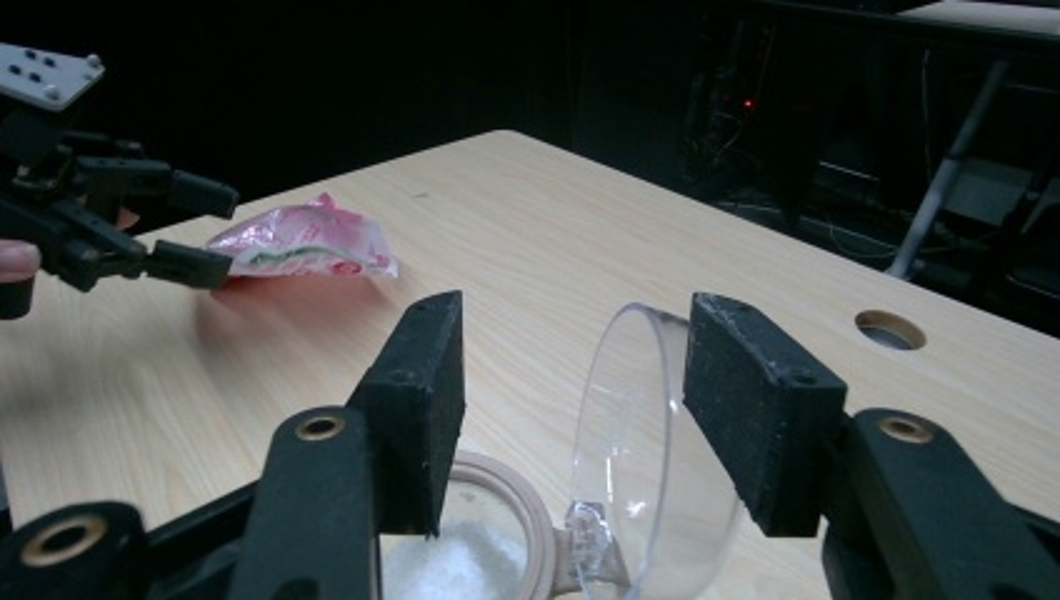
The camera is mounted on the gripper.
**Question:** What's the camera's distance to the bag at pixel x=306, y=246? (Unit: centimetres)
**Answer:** 42.1 centimetres

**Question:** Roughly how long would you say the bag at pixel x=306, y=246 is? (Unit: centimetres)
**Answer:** 12.8 centimetres

